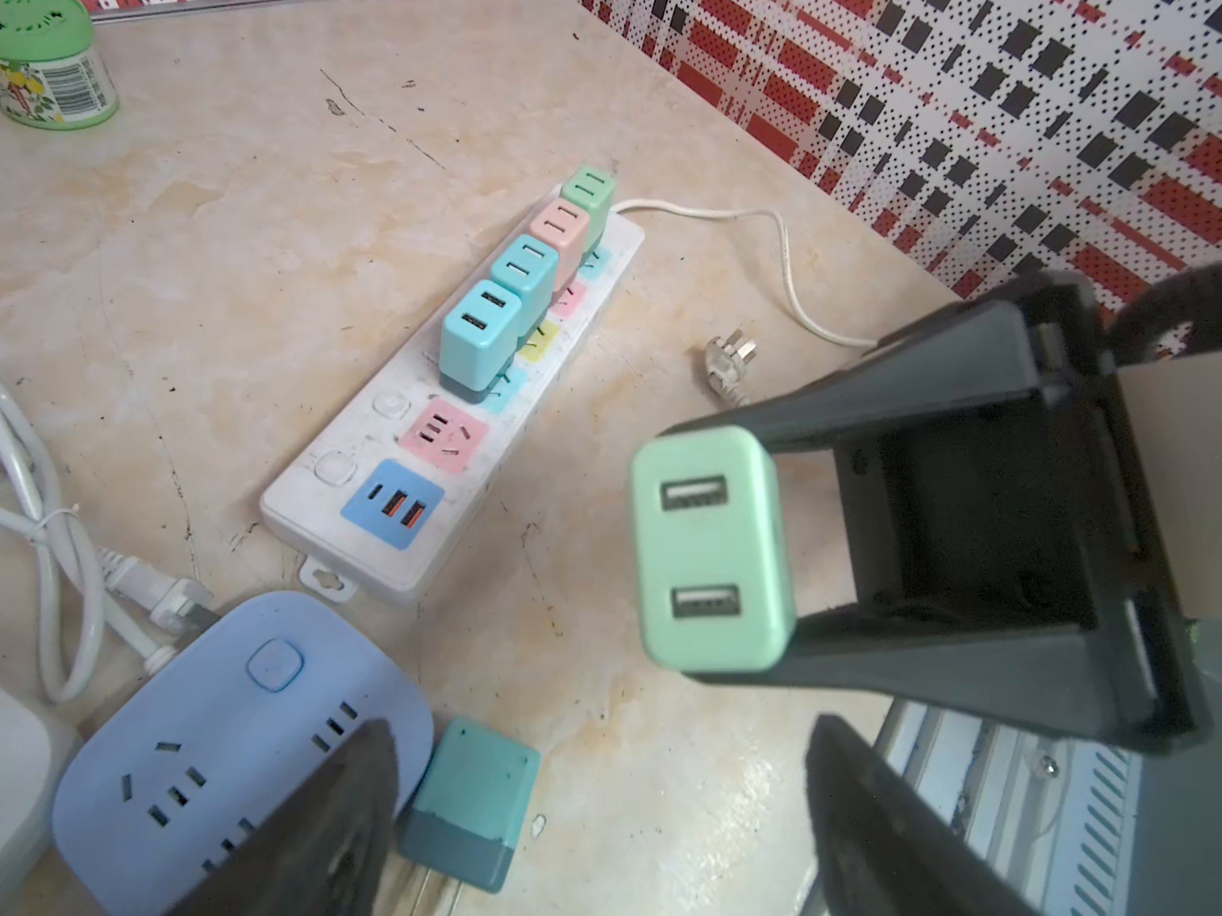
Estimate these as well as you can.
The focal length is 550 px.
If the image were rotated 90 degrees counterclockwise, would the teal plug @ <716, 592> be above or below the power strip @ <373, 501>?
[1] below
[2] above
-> 2
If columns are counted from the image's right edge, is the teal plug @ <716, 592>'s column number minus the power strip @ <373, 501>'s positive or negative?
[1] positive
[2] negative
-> 2
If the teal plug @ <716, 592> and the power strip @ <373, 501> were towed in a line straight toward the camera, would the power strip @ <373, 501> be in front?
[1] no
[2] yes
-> 1
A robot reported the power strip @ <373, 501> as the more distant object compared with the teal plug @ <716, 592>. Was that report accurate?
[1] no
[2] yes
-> 2
